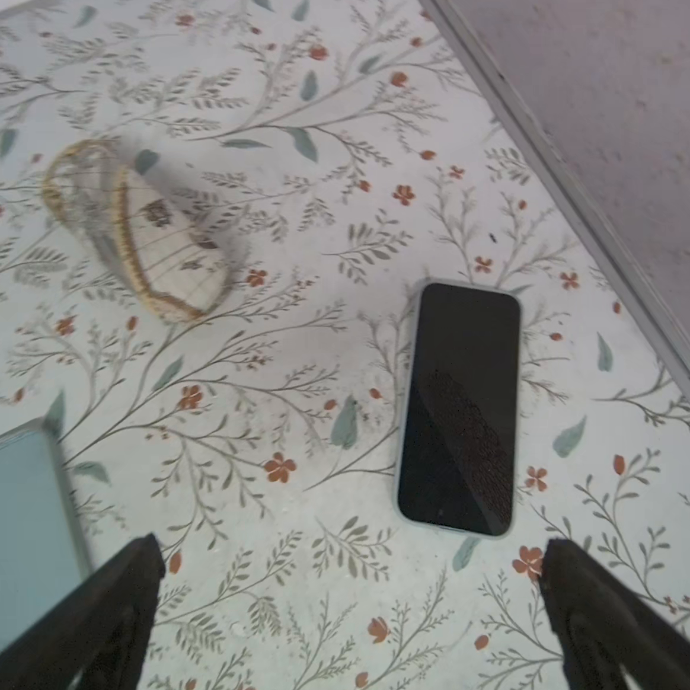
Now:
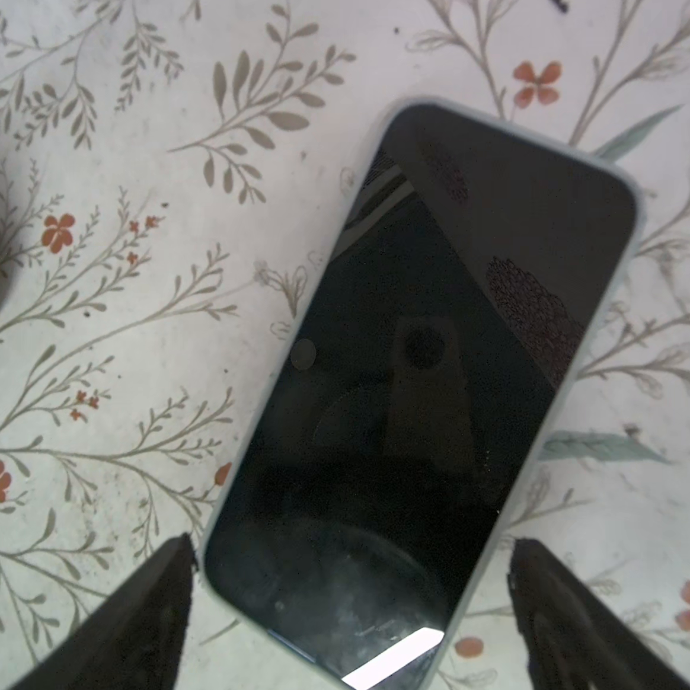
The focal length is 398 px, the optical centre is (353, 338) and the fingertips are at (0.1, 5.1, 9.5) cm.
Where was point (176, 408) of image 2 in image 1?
[308, 370]
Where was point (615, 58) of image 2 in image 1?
[511, 263]
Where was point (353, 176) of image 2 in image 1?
[407, 284]
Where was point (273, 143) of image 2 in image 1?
[373, 262]
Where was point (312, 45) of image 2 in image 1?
[395, 228]
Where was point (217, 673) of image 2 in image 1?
[311, 506]
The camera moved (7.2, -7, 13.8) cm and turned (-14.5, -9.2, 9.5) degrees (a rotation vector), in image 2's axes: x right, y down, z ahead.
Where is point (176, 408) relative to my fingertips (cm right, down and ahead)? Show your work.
Match in image 1: (308, 370)
Lens distortion: small
With the camera's turn undone = (308, 370) rotated by (14.5, 9.2, -9.5) degrees = (370, 271)
Parallax in x = 370 - 176 = 194 px
Pixels from centre = 370 - 353 = 17 px
Depth = (focal length * move right - pixels from centre * move ahead) / parallax = (398 * 7.2 - 17 * 13.8) / 194 = (2865.6 - 234.6) / 194 = 2631 / 194 = 13.6 cm
Right of the camera ≈ -6.1 cm
Down from the camera ≈ 2.2 cm
Offset = (right, down, depth) - fingertips = (-6.1, 2.2, 13.6) - (0.1, 5.1, 9.5) = (-6.2, -2.9, 4.1) cm
Would the fingertips close on that exact spot? no
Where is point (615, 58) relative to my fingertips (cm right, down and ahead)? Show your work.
Match in image 1: (511, 263)
Lens distortion: small
With the camera's turn undone = (511, 263) rotated by (14.5, 9.2, -9.5) degrees = (584, 102)
Parallax in y = 102 - 58 = 44 px
Pixels from centre = 102 - 338 = -236 px
Depth = (focal length * move down - pixels from centre * move ahead) / parallax = (398 * (-7) - (-236) * 13.8) / 44 = (-2786 - (-3256.8)) / 44 = 470.8 / 44 = 10.7 cm
Right of the camera ≈ 7.0 cm
Down from the camera ≈ -7.0 cm
Offset = (right, down, depth) - fingertips = (7.0, -7.0, 10.7) - (0.1, 5.1, 9.5) = (6.9, -12.1, 1.2) cm
Would the fingertips close on that exact spot? no
